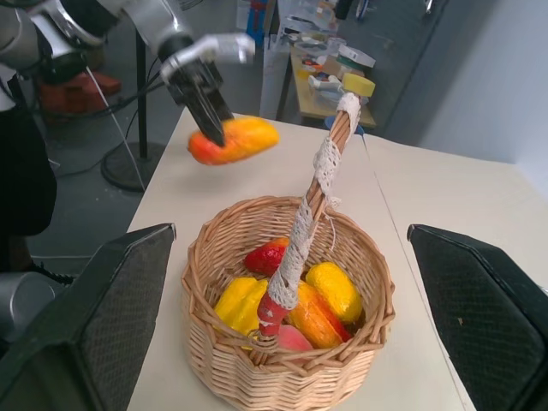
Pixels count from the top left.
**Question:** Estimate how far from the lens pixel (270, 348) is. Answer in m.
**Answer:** 0.207 m

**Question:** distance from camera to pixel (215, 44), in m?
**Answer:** 0.351 m

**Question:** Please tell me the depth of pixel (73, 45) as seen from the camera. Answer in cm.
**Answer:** 38.0 cm

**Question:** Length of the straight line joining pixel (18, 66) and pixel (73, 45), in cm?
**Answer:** 6.0 cm

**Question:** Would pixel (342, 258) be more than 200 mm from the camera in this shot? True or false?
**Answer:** true

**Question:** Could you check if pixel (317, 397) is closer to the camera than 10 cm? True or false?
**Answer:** false

